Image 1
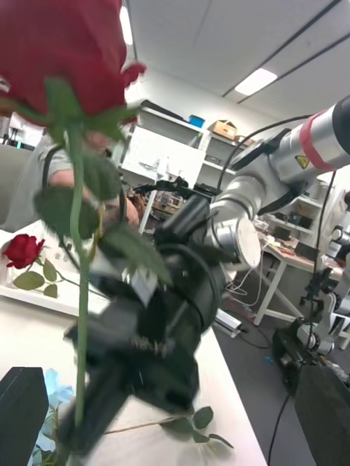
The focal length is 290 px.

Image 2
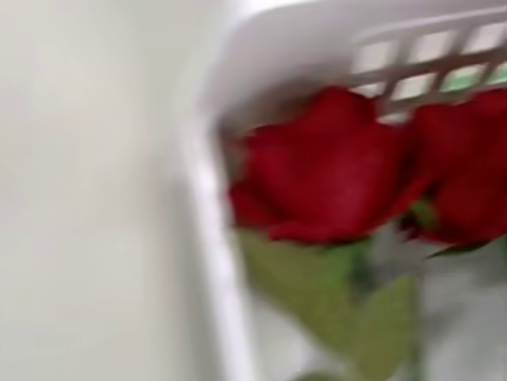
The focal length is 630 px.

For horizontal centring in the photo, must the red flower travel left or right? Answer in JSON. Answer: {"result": "left"}
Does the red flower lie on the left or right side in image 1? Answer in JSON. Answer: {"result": "left"}
